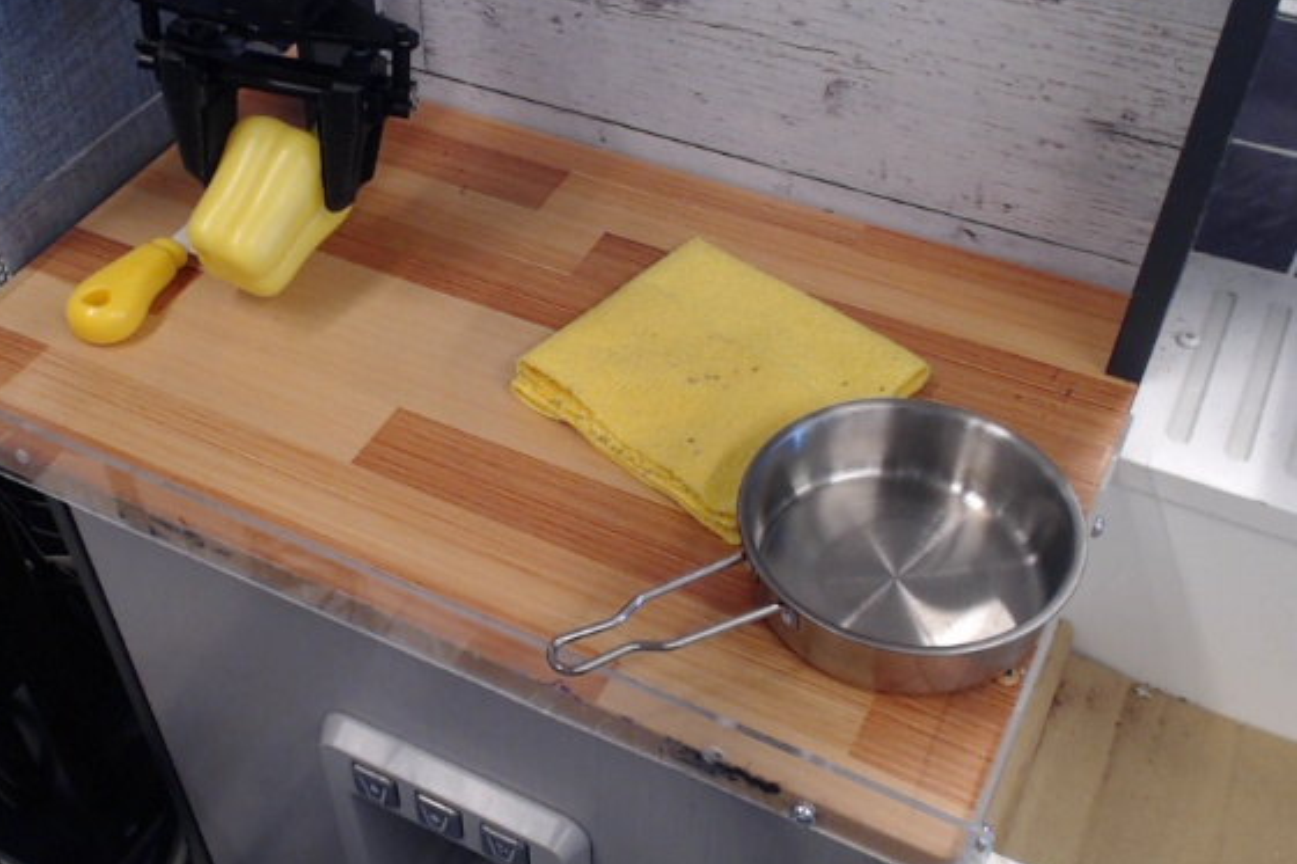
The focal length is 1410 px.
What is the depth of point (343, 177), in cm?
50.3
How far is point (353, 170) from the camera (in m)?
0.502
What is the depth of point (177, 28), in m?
0.494
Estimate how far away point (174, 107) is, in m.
0.502
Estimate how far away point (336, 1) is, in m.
0.497
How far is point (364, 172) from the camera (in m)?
0.526
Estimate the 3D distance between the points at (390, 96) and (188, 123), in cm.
7.6
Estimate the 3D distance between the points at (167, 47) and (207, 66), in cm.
1.5
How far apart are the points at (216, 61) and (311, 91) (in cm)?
3.6
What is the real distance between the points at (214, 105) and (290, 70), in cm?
4.0
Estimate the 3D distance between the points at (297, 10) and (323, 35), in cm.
1.2
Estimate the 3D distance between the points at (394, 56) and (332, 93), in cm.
2.5
